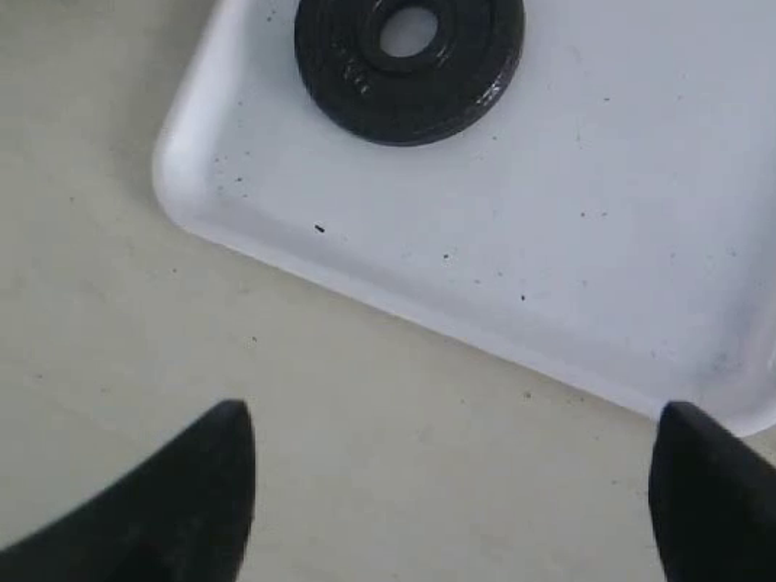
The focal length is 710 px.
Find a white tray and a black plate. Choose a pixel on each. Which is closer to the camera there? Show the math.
White tray: pixel (682, 219), depth ≈ 26.5 cm
Black plate: pixel (409, 37), depth ≈ 29.3 cm
Comparison: 26.5 < 29.3
Closer to the camera: white tray
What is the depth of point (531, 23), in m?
0.29
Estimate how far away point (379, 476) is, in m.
0.27
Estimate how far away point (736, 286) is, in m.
0.26
